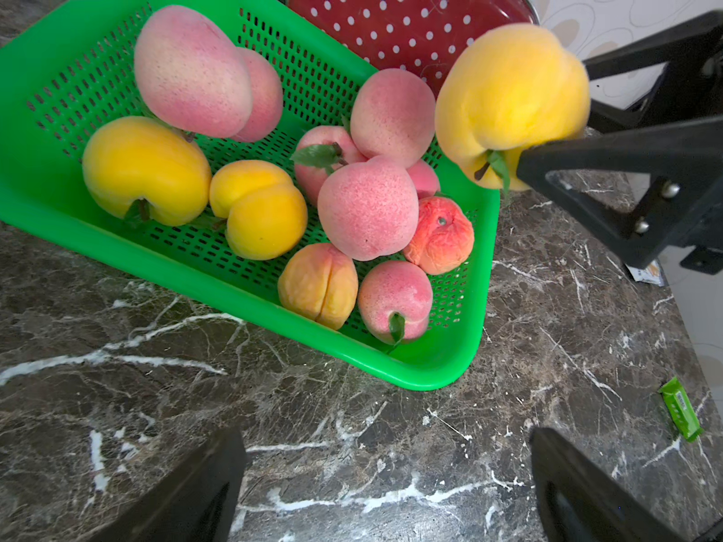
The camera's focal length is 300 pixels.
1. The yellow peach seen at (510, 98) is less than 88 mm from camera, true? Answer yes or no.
No
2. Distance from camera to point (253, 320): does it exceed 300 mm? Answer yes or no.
No
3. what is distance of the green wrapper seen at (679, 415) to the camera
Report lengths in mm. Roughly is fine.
446 mm
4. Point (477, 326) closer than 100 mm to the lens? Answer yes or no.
No
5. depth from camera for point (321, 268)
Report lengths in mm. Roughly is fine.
252 mm
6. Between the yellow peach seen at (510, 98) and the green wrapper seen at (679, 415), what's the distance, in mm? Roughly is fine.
611 mm
